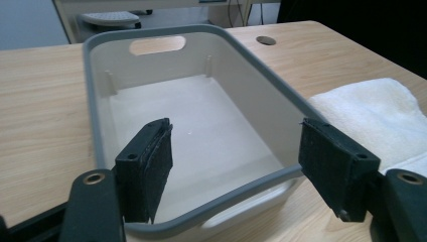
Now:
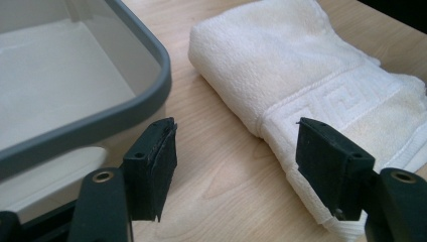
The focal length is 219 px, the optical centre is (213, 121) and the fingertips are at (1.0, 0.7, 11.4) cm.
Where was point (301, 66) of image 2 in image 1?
[406, 140]
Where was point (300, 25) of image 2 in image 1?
[392, 105]
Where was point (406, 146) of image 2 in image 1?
out of view
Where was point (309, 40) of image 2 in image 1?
[402, 118]
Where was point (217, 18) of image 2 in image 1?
[331, 94]
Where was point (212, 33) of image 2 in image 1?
[330, 105]
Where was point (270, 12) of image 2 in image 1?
[369, 92]
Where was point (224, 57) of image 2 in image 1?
[341, 125]
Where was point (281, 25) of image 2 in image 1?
[377, 103]
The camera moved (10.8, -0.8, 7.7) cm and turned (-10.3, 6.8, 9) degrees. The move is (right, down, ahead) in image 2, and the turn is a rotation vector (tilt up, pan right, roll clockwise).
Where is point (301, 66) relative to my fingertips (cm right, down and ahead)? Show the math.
Match in image 1: (406, 140)
Lens distortion: small
Without the rotation = (406, 140) rotated by (10.3, -6.8, -9) degrees = (364, 74)
Shift in x = 364 - 301 = 63 px
Pixels from centre = 364 - 213 = 151 px
Depth = (focal length * move right - pixels from centre * move ahead) / shift = (219 * 10.8 - 151 * 7.7) / 63 = (2365.2 - 1162.7) / 63 = 1202.5 / 63 = 19.1 cm
Right of the camera = (x - centre x) * depth / focal length = (301 - 213) * 19.1 / 219 = 7.7 cm
Down from the camera = (y - centre y) * depth / focal length = (66 - 121) * 19.1 / 219 = -4.8 cm
Offset = (right, down, depth) - fingertips = (7.7, -4.8, 19.1) - (1.0, 0.7, 11.4) = (6.7, -5.5, 7.7) cm
Between the fingers? no
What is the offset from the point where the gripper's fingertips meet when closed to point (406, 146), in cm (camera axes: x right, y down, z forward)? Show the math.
Match in image 1: out of view, so can't triangulate
Depth by eye: about 18.4 cm
Right of the camera: about 16.4 cm
Down from the camera: about 2.2 cm
Offset = (right, down, depth) - fingertips = (16.4, 2.2, 18.4) - (1.0, 0.7, 11.4) = (15.4, 1.5, 7.0) cm
Between the fingers? no
